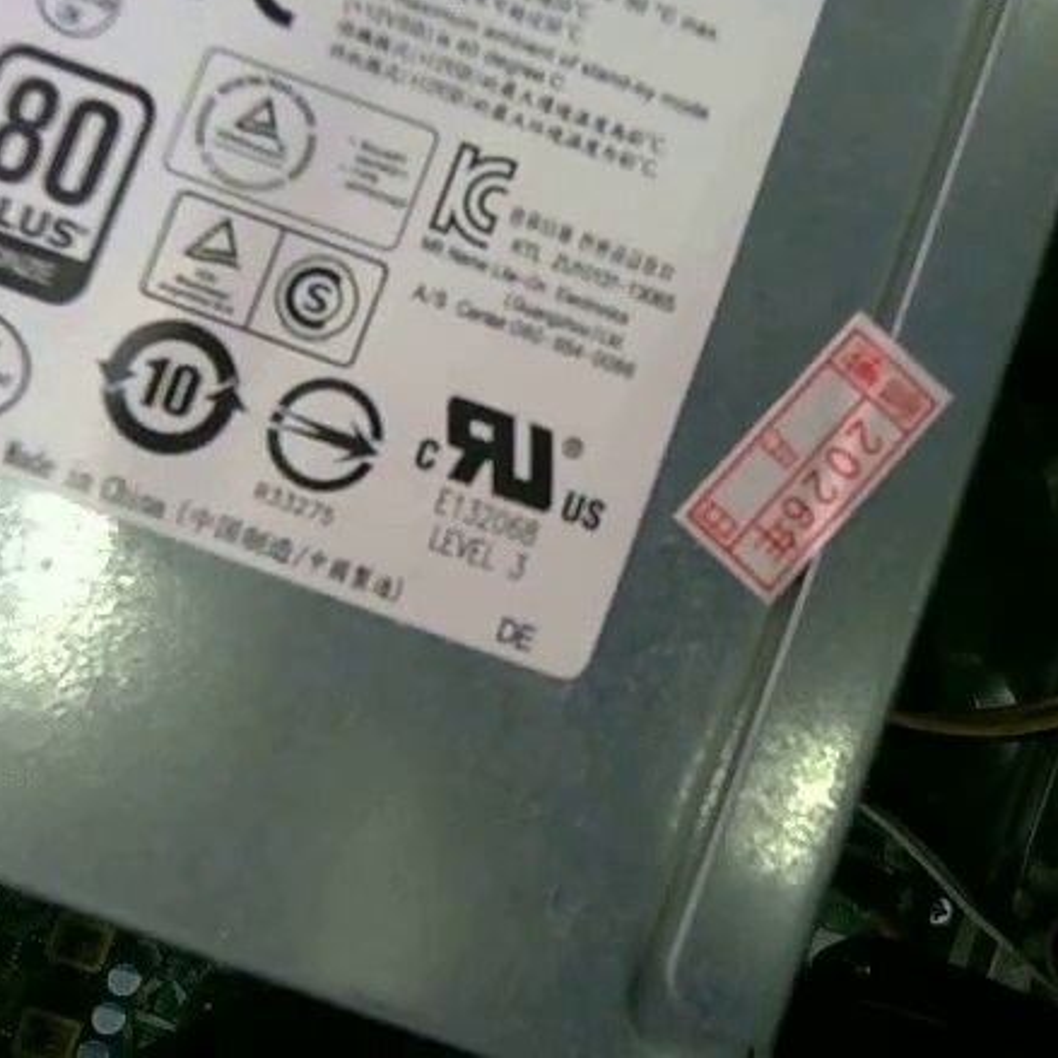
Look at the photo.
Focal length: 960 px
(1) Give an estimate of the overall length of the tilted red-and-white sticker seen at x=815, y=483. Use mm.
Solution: It's about 15 millimetres long.
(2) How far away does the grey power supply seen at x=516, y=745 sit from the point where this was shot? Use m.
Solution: Close to 0.049 metres.
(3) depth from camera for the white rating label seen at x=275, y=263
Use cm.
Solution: It's roughly 5.0 centimetres from the lens.
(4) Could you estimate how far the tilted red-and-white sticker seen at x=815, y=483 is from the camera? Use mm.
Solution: Somewhere near 51 millimetres.
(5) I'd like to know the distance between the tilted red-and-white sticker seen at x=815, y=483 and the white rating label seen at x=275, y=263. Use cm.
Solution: 3.1 centimetres
